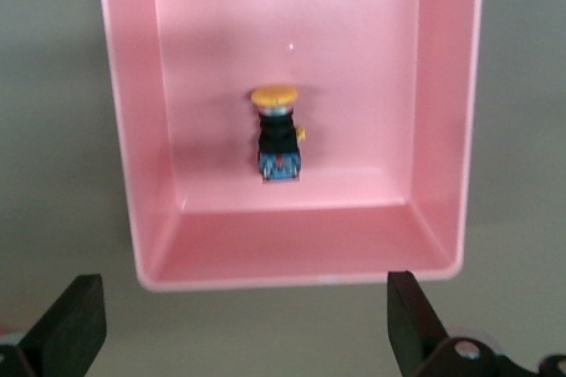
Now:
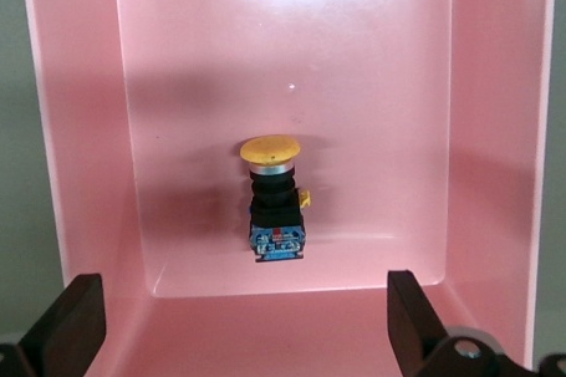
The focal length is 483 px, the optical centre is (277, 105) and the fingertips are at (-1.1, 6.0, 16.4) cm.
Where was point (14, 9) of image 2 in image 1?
out of view
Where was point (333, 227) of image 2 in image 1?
[323, 158]
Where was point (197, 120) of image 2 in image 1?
[217, 71]
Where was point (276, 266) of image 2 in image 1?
[278, 186]
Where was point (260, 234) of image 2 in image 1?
[266, 160]
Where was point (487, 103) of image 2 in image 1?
[439, 63]
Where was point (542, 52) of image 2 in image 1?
[473, 24]
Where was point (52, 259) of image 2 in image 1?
[103, 184]
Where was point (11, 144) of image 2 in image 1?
[68, 91]
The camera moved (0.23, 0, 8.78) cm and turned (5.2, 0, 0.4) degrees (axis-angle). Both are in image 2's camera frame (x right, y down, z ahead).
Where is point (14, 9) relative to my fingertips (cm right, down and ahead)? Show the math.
Match in image 1: out of view, so can't triangulate
Estimated depth ≈ 31.3 cm
Right of the camera ≈ -17.2 cm
Down from the camera ≈ -6.3 cm
Offset = (right, down, depth) - fingertips = (-17.2, -6.3, 31.3) - (-1.1, 6.0, 16.4) = (-16.1, -12.3, 14.9) cm
Between the fingers? no
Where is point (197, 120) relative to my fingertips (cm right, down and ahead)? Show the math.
Match in image 1: (217, 71)
Lens distortion: small
Corrected for the turn = (217, 71) rotated by (-5.2, 0, -0.4) degrees = (217, 115)
Parallax in x = 217 - 197 = 20 px
Pixels from centre = 217 - 277 = -60 px
Depth = (focal length × move right - pixels from centre × move ahead) / parallax = (483 × 0.23 - (-60) × 8.78) / 20 = (111.09 - (-526.8)) / 20 = 637.89 / 20 = 31.9 cm
Right of the camera = (x - centre x) × depth / focal length = (197 - 277) × 31.9 / 483 = -5.3 cm
Down from the camera = (y - centre y) × depth / focal length = (120 - 105) × 31.9 / 483 = 1.0 cm
Offset = (right, down, depth) - fingertips = (-5.3, 1.0, 31.9) - (-1.1, 6.0, 16.4) = (-4.2, -5.0, 15.5) cm
Between the fingers? no
